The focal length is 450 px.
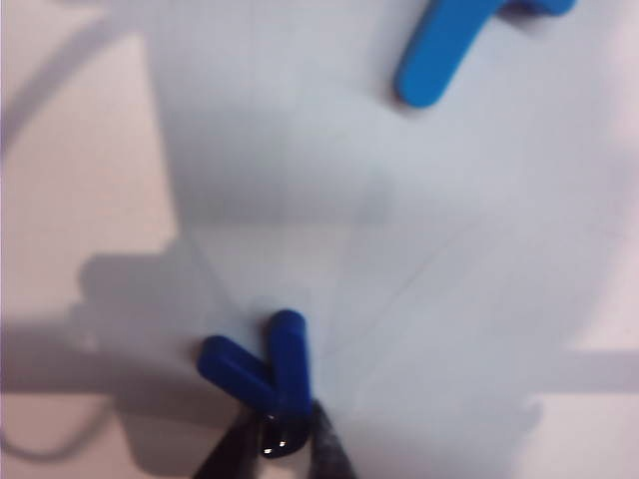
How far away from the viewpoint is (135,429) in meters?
0.101

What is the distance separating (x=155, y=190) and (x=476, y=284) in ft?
0.195

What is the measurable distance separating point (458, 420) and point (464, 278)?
0.123 feet

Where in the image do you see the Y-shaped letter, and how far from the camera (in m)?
(262,375), 0.088 m

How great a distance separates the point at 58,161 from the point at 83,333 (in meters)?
0.035

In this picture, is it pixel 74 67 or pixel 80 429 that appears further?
pixel 80 429

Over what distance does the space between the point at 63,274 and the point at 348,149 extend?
0.056m

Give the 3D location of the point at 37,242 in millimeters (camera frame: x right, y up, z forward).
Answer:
(-50, -1, 79)

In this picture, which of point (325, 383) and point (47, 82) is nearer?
point (47, 82)

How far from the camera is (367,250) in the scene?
0.266ft

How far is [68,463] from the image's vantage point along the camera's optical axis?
4.16 inches

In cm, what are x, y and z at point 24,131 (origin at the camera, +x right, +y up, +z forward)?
(-4.6, 1.6, 7.0)

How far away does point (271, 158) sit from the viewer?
73 millimetres

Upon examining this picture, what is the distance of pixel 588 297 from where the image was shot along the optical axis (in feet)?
0.283

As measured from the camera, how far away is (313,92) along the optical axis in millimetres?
68

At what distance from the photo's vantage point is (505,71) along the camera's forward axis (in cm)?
6.7

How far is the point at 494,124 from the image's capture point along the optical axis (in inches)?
2.79
